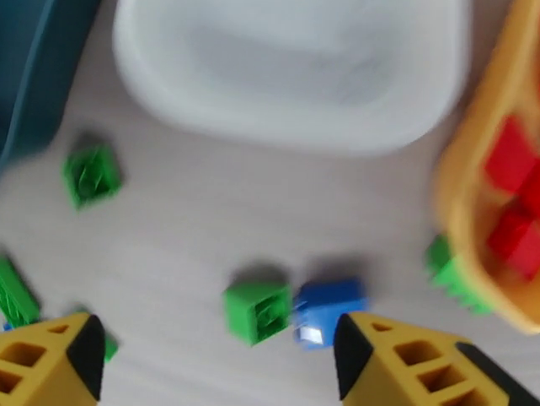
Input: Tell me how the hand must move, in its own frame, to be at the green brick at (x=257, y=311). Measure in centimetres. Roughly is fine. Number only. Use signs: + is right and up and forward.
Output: +2, -9, +8
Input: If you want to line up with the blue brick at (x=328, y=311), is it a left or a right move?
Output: right
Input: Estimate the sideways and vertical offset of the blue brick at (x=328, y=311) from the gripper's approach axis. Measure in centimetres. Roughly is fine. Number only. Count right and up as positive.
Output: +6, -8
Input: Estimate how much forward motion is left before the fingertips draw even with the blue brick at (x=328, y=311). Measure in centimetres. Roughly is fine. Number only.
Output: 7
